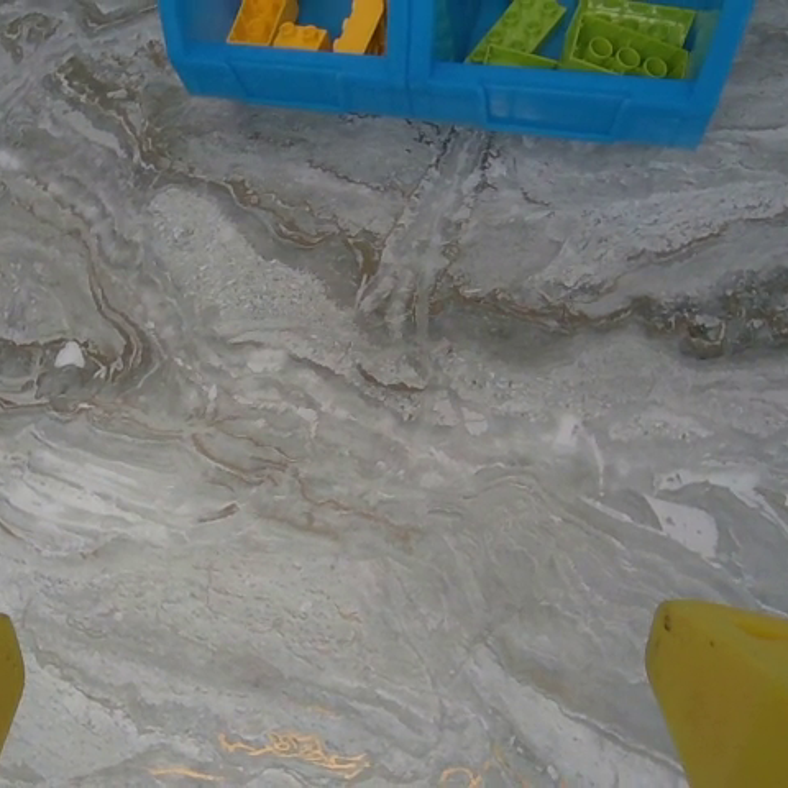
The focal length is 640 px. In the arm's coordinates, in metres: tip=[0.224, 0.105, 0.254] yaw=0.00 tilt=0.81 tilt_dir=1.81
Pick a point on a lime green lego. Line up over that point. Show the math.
Lime green lego: pixel (527, 23)
Going straight down, the gripper lands at: (451, 622)
Error right in the picture ≈ 0.076 m
Error up in the picture ≈ 0.338 m
Picture right, in the arm's axes = (cos(yaw), sin(yaw)) = (cos(0.00), sin(0.00)) = (1.000, 0.000)
Picture up, in the arm's axes = (-sin(yaw), cos(yaw)) = (0.000, 1.000)
Move = error right × picture right + error up × picture up = 0.076 × (1.000, 0.000) + 0.338 × (0.000, 1.000) = (0.076, 0.338) m
New position = tip + move = (0.224, 0.105) + (0.076, 0.338) = (0.300, 0.443) m
Length of the move = √(0.076² + 0.338²) = 0.346 m
Lined up to begin with (within 0.02 m)? 0.346 ≥ 0.02, so no
